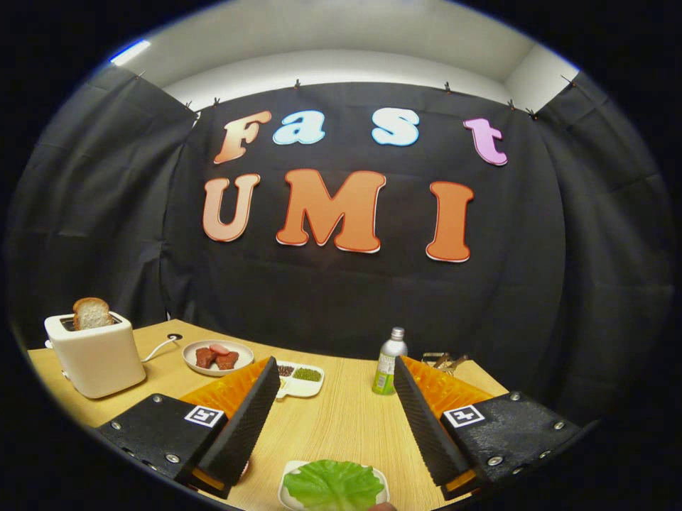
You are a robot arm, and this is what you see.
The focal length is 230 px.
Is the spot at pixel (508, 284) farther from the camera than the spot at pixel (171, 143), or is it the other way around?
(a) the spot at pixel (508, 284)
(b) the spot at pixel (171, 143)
b
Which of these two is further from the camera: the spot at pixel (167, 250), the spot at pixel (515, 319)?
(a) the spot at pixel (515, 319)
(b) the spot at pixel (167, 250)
b
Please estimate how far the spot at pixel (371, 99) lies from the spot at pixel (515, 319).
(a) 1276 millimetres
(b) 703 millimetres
a
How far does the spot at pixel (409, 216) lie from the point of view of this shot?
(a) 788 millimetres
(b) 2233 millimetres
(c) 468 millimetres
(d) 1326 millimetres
a
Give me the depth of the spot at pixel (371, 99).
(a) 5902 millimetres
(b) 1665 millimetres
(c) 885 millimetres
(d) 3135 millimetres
c
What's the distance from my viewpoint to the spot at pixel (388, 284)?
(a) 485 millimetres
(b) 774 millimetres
b
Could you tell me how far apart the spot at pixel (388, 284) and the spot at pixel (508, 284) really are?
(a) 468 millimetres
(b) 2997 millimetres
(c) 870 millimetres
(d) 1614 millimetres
a
